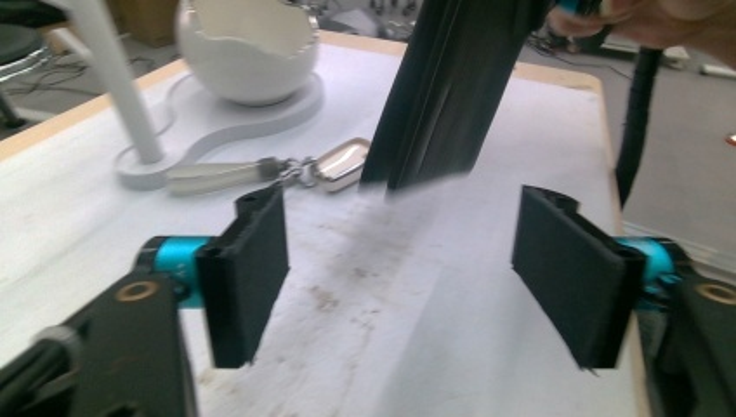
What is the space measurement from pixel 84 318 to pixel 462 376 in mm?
182

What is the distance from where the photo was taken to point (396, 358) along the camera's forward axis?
0.207 m

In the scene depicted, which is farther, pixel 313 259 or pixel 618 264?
pixel 313 259

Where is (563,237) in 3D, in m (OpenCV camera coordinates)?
(0.045, 0.006, 0.086)

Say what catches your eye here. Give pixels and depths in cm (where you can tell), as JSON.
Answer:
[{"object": "silver key fob", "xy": [341, 164], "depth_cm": 32.1}, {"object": "dark upright slab", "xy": [450, 86]}]

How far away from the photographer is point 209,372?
0.198 metres

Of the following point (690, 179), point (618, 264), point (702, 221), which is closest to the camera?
point (618, 264)

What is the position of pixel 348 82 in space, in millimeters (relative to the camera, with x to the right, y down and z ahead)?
(-26, -158, 472)

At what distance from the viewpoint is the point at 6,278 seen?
9.43 inches

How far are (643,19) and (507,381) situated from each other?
249mm

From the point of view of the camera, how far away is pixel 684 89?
215.8 cm

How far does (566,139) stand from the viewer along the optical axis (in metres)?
0.387

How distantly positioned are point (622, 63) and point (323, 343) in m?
2.952

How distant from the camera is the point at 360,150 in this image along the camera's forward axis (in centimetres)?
33.9

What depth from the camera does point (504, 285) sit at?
245mm

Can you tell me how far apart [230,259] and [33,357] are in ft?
0.109

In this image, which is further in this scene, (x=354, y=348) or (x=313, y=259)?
(x=313, y=259)

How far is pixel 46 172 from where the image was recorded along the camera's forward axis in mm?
322
